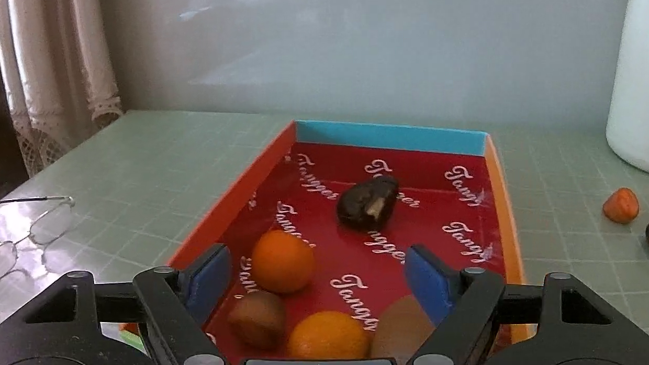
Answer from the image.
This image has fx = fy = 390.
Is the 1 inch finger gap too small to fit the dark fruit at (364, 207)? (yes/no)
Yes
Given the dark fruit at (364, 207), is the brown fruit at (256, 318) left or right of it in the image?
Left
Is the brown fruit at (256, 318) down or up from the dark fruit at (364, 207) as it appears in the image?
Down
